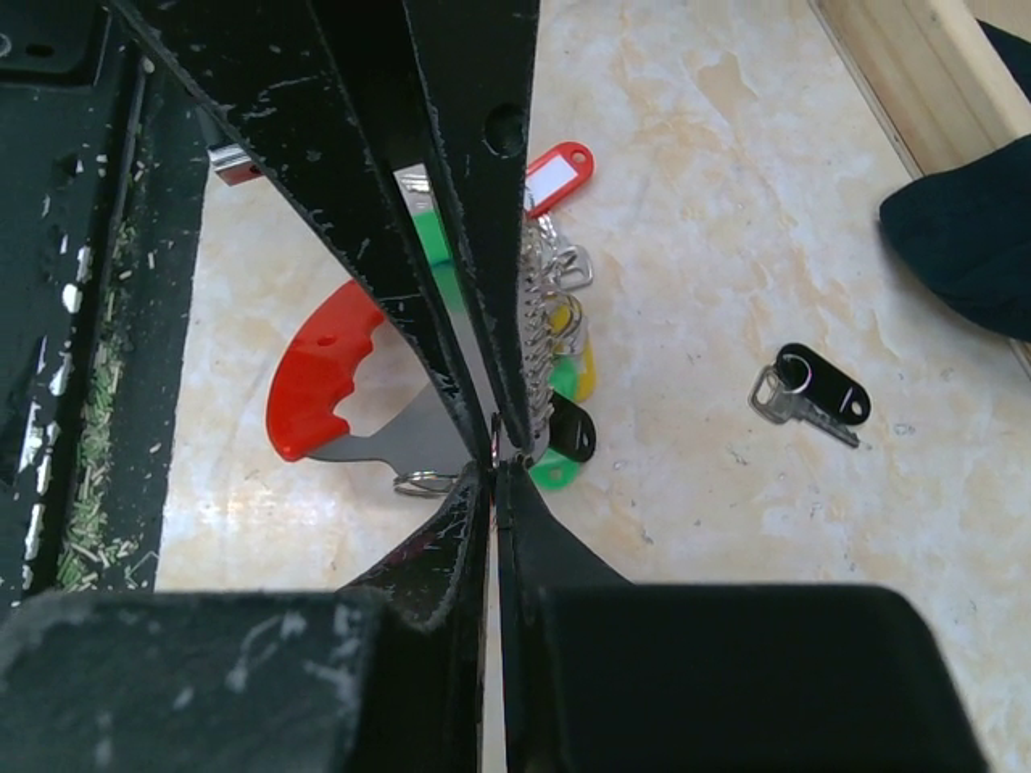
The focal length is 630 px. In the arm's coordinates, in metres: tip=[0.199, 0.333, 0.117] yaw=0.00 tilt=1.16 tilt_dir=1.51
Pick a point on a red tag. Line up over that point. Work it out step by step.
Red tag: at (564, 168)
Spot straight below the gripper: (465, 516)
Offset right in the picture ≈ 0.040 m
Offset up in the picture ≈ 0.158 m
Picture right, in the arm's axes = (cos(yaw), sin(yaw)) = (cos(0.00), sin(0.00)) = (1.000, 0.000)
Picture up, in the arm's axes = (-sin(yaw), cos(yaw)) = (0.000, 1.000)
Move = offset right × picture right + offset up × picture up = 0.040 × (1.000, 0.000) + 0.158 × (0.000, 1.000) = (0.040, 0.158) m
Goal = tip + move = (0.199, 0.333) + (0.040, 0.158) = (0.239, 0.491) m
Length of the move = √(0.040² + 0.158²) = 0.163 m
Lined up before the move (within 0.02 m)? 0.163 ≥ 0.02, so no
